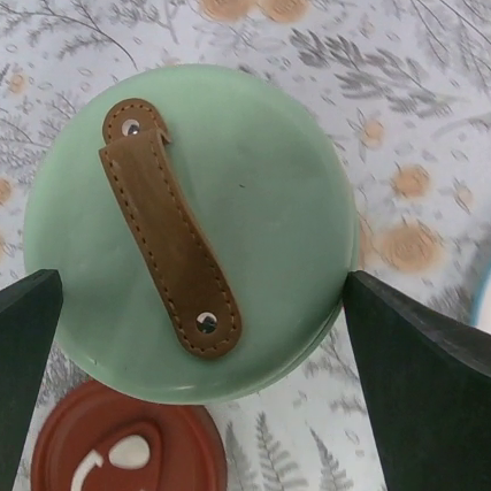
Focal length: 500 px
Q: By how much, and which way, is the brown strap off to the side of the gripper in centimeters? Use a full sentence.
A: To line the gripper up with the brown strap, it needs to move 0.7 cm to the left.
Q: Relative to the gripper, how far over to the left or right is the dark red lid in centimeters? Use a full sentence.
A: Seen from the wrist camera, the dark red lid is offset from the fingertips by 4.8 cm to the left.
